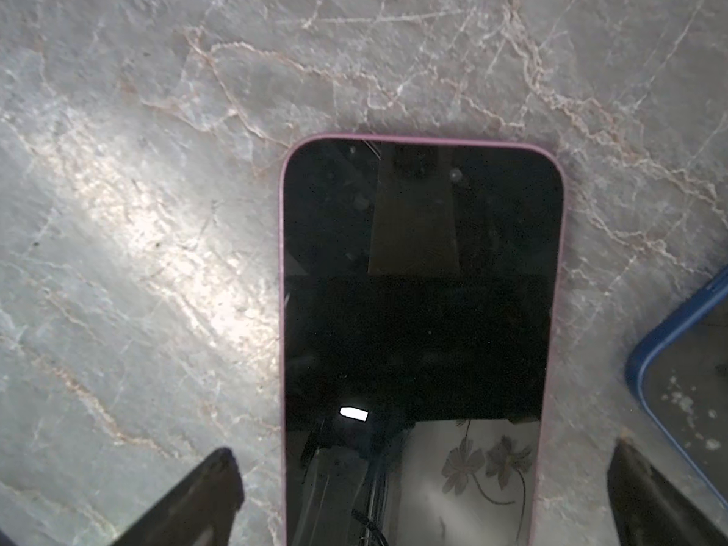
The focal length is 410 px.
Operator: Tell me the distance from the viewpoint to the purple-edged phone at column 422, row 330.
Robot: 10.9 cm.
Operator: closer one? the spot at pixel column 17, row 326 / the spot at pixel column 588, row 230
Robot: The spot at pixel column 588, row 230.
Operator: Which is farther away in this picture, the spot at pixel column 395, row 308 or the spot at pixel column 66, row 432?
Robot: The spot at pixel column 66, row 432.
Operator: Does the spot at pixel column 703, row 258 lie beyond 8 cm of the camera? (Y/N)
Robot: Y.
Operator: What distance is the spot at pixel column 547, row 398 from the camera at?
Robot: 11.9 cm.
